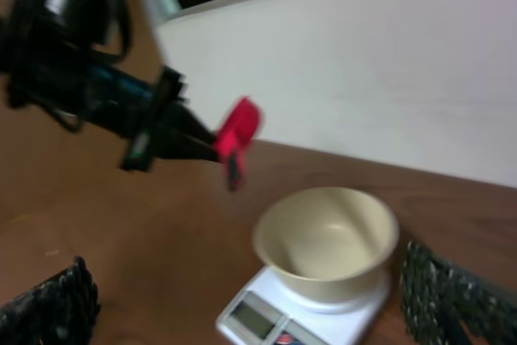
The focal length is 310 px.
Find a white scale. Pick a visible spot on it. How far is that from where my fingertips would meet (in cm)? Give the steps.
Where the fingertips would meet: pixel (238, 285), depth ≈ 9.5 cm
White scale: pixel (268, 316), depth ≈ 39.4 cm
Forward = object depth - fingertip depth = 39.4 - 9.5 = 29.9 cm
Right of the fingertips ≈ 3.7 cm
Down from the fingertips ≈ 15.1 cm
Straight-line distance = √(forward² + right² + down²) = √(29.9² + 3.7² + 15.1²) = 33.7 cm
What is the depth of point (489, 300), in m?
0.06
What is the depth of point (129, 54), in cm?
95.2
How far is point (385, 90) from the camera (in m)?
0.57
